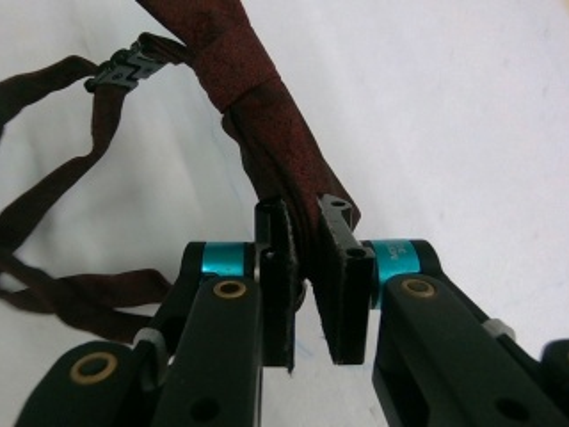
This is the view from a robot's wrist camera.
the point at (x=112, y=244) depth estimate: 6 inches
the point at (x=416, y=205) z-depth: 7 inches
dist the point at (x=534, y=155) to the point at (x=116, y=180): 7 inches
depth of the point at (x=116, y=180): 6 inches
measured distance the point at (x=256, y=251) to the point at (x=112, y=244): 3 inches
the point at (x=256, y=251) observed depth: 3 inches
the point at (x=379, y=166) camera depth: 7 inches
